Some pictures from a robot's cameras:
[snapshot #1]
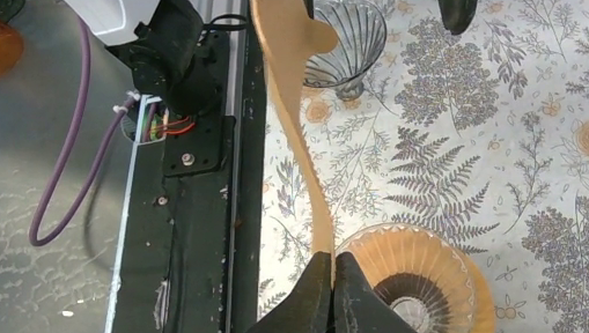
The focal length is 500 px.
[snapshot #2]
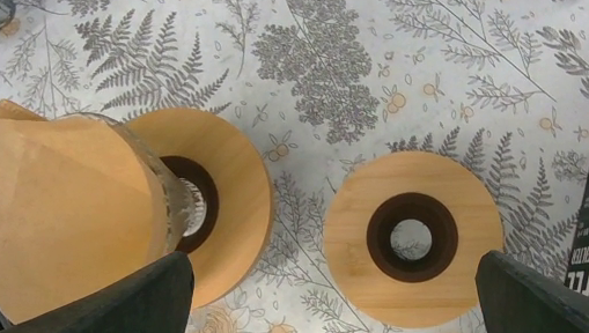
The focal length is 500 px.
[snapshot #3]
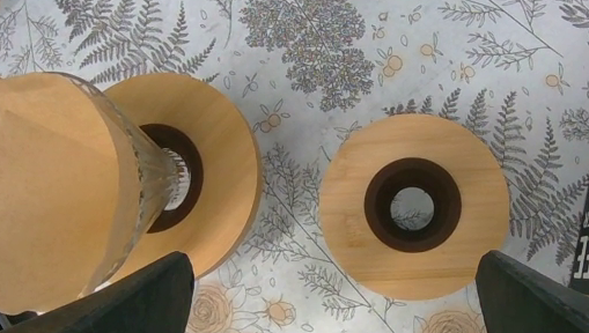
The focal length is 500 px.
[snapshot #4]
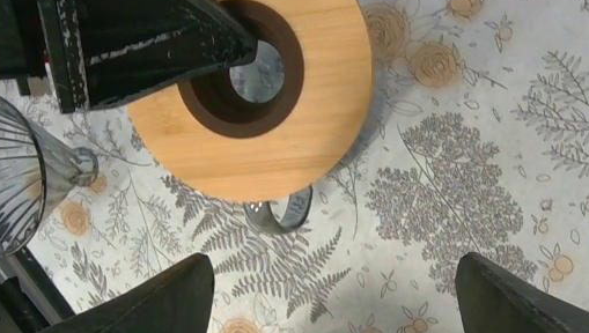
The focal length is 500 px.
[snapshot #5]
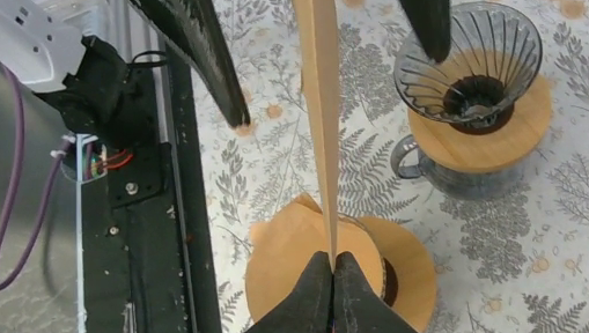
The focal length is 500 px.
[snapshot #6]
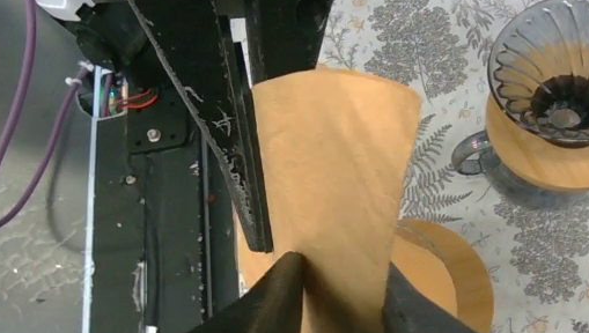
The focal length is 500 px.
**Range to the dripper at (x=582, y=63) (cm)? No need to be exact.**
It's roughly 35 centimeters from the lens.

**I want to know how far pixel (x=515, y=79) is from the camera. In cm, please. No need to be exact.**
The camera is 34 centimeters from pixel (x=515, y=79).

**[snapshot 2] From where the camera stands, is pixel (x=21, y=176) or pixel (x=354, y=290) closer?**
Going with pixel (x=21, y=176).

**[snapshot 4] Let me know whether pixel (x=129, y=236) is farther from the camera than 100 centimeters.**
no

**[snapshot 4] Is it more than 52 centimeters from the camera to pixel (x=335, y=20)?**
no

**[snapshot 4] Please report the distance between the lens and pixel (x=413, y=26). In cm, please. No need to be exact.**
Depth: 31 centimeters.

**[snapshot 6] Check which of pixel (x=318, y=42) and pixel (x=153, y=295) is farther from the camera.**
Pixel (x=153, y=295) is deeper.

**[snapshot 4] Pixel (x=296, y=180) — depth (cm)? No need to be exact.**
It's about 23 centimeters away.

